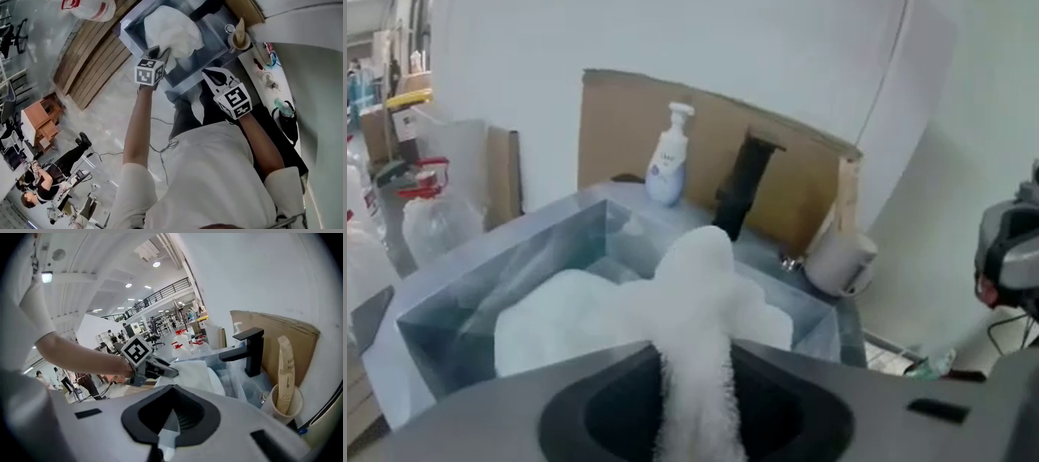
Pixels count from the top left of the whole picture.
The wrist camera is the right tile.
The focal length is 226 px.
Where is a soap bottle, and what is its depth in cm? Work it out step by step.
Location: (671, 158)
Edge pixels: (659, 203), (683, 103)
Span in pixels = √((683 - 659)² + (203 - 103)²) = 103 px
Actual span ≈ 17.2 cm
Distance from the camera = focal length × actual span / span in pixels = 226 × 17.2 / 103 = 37.7 cm
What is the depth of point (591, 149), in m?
0.550
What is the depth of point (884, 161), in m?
0.310
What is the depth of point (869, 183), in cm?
33.4
